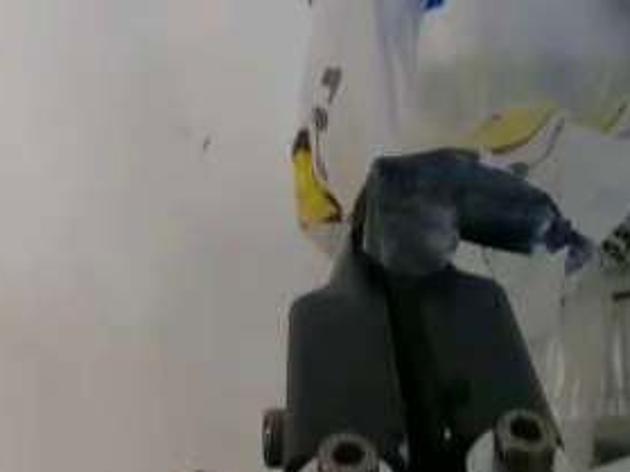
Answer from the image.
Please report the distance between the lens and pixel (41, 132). about 23 in
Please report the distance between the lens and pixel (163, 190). about 21 in
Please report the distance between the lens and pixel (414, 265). about 5 in
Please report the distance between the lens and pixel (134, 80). about 21 in
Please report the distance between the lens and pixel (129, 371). about 25 in
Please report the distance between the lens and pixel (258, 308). about 21 in
